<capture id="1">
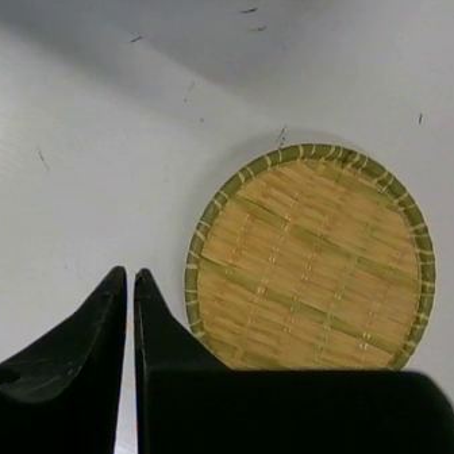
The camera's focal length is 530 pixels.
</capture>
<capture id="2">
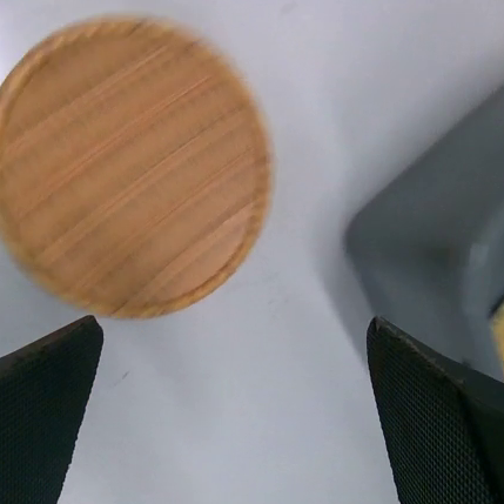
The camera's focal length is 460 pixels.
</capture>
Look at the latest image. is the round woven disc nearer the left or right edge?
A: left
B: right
A
